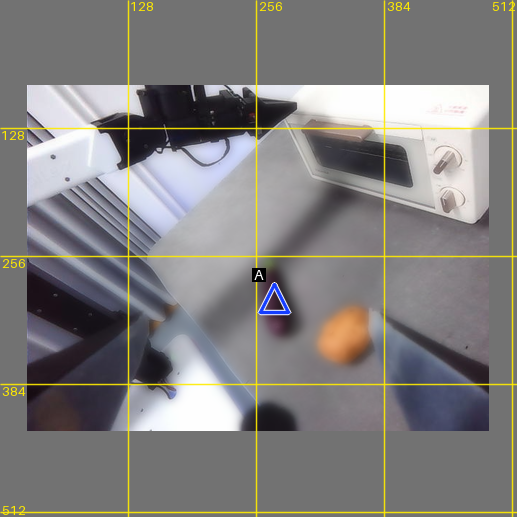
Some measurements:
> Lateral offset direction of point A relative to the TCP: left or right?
Right
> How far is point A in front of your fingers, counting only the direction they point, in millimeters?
398 mm
